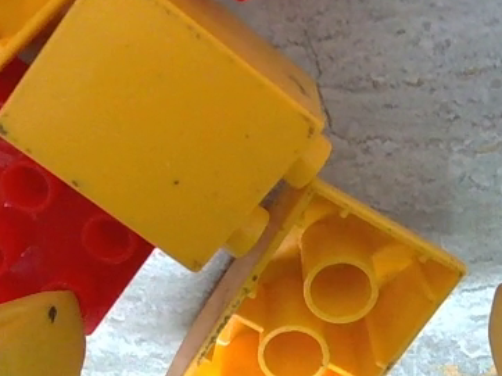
So if I just push forward from here, do I pass within 31 millimeters of the legos? Answer yes or no. -> no
Lateral shift needed to align the end effector with the upturned yellow brick? Report lengths in millimeters. -> right: 5
Can you tell how far the legos is from the camera? Report lengths in millimeters. Digits only. -> 78
What's the depth of the upturned yellow brick in this frame? Report lengths in millimeters. Digits only. -> 96
